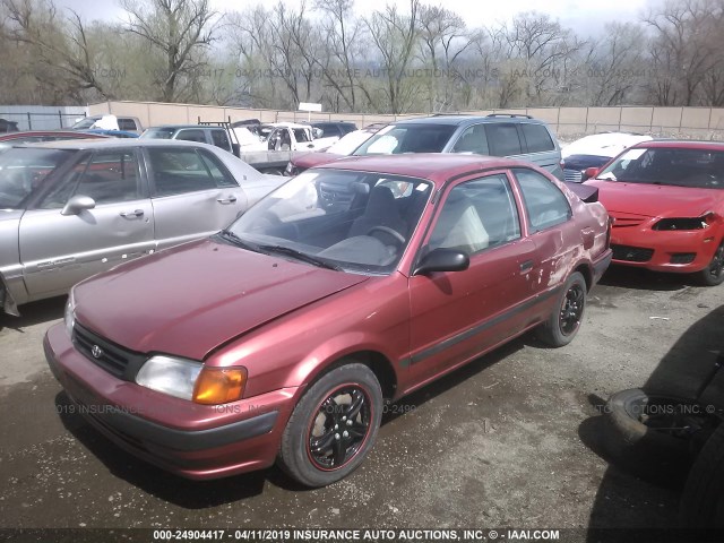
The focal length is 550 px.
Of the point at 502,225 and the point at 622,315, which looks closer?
the point at 502,225

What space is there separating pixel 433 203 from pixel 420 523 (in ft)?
5.73

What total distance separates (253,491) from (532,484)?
1.43 metres

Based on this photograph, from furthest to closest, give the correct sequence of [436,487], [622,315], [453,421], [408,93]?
[408,93]
[622,315]
[453,421]
[436,487]

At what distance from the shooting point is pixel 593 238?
4.63 metres

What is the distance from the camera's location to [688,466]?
2713 mm

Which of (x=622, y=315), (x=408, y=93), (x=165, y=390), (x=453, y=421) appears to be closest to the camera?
(x=165, y=390)

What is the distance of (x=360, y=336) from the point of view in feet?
8.86

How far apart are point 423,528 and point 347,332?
964mm

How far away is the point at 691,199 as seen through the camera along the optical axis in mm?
6145

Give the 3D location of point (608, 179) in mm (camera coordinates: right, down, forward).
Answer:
(3287, -1232, 7340)

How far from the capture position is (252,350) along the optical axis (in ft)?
7.79

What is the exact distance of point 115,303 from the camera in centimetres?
283

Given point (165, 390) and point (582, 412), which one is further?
point (582, 412)

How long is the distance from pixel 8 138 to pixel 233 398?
7209 mm

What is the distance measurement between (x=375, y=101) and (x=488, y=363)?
51000 mm

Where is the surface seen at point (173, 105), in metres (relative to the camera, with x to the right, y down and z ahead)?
(-11.96, -10.52, 34.88)

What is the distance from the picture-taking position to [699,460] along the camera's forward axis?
2209mm

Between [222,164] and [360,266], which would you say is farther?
[222,164]

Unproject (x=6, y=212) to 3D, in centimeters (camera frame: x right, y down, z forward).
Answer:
(-294, -49, 454)

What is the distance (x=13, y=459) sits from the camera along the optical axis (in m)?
2.97

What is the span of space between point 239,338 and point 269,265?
0.77 m

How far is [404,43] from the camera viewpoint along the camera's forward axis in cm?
5012
